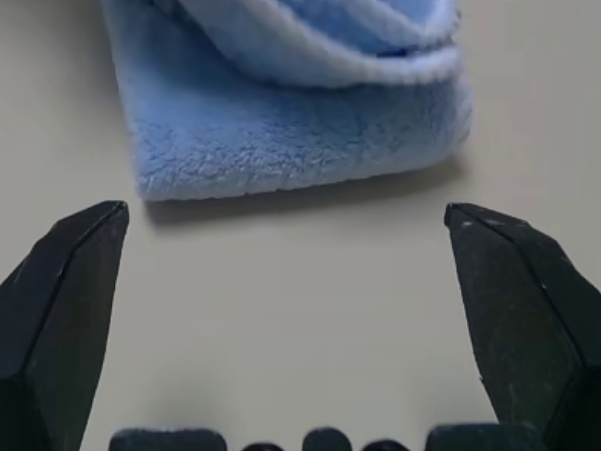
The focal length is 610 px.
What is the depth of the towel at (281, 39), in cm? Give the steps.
Real size ≈ 13.6 cm
Edges: (116, 72), (456, 6)
Size in the image = √((456 - 116)² + (72 - 6)²) = 346 px
Distance from the camera = focal length × real size / size in the image = 610 × 13.6 / 346 = 24.0 cm
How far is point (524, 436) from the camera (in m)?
0.064
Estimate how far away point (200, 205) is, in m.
0.220
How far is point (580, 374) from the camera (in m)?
0.075
